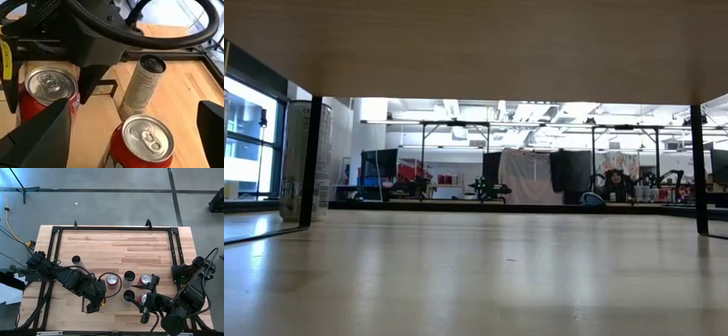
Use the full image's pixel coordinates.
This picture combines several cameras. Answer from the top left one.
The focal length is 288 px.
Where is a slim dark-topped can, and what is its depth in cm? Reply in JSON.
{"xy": [144, 82], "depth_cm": 56.2}
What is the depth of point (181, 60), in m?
0.883
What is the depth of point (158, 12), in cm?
299.7
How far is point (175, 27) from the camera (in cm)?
102.1
